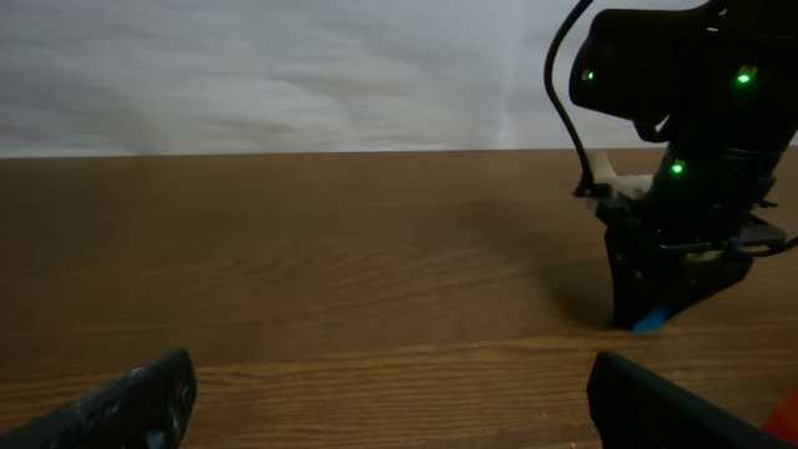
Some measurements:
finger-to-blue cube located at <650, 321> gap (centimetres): 30.0
